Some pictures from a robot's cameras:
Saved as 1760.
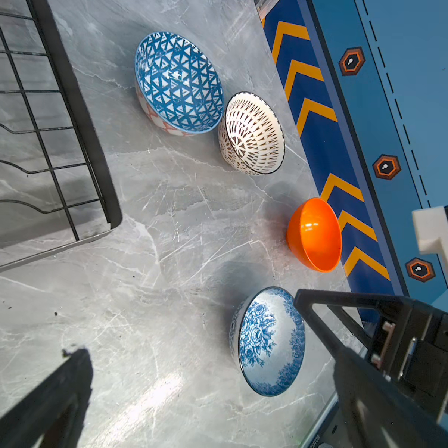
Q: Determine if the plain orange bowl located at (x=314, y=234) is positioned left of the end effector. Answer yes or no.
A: No
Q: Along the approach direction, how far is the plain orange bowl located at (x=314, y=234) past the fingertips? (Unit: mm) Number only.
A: 327
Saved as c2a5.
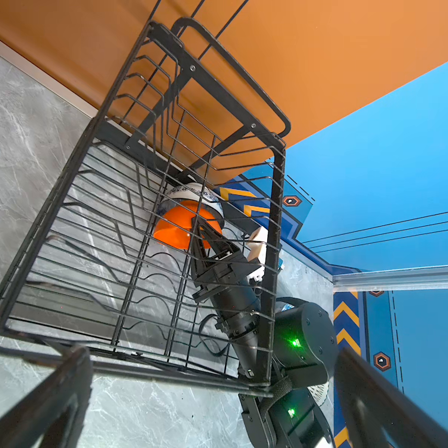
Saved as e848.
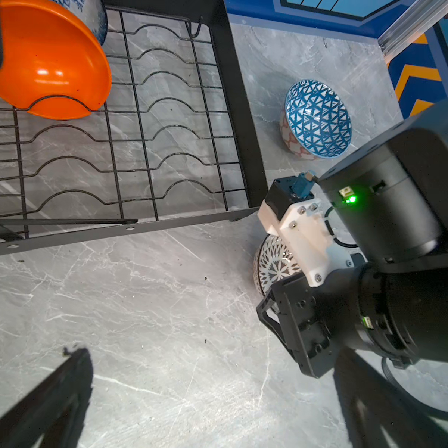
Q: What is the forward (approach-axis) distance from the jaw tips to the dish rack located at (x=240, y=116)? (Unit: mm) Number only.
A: 289
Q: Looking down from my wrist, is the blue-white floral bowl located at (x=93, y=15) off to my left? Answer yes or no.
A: Yes
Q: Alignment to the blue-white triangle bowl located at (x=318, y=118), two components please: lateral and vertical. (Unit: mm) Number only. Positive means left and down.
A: -174, -43
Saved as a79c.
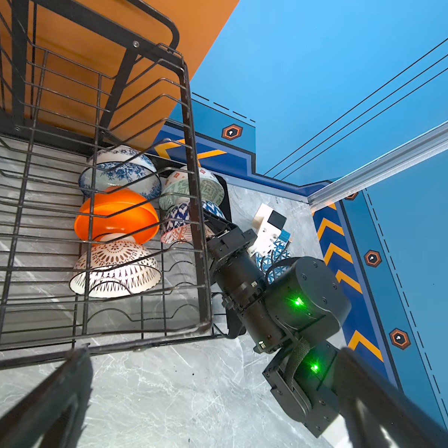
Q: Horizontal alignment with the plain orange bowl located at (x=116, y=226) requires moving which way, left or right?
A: left
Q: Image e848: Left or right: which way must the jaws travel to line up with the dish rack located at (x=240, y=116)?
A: right
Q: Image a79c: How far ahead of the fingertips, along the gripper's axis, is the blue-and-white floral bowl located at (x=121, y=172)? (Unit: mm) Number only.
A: 285
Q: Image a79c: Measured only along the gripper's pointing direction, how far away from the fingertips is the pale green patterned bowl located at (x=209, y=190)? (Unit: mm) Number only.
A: 350
